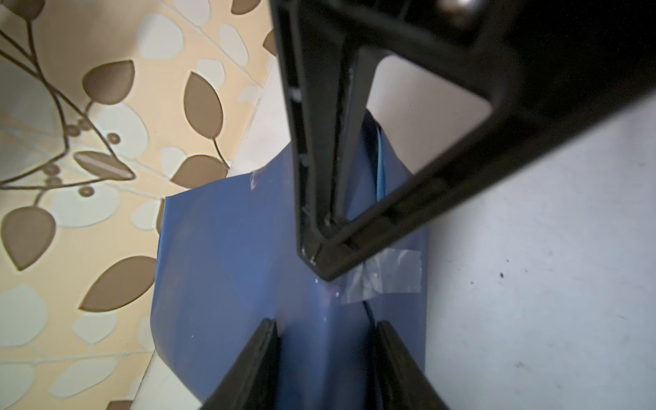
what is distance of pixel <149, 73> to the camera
Estimated at 41cm.
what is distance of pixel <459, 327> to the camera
Estimated at 12cm.
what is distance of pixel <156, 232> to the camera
Estimated at 44cm.
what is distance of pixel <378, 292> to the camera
Estimated at 9cm.
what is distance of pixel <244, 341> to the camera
Estimated at 11cm.
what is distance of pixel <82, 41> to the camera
Estimated at 36cm.
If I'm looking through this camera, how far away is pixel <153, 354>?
Pixel <153, 354> sits about 42cm away.
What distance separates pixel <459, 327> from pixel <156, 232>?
Close to 50cm.
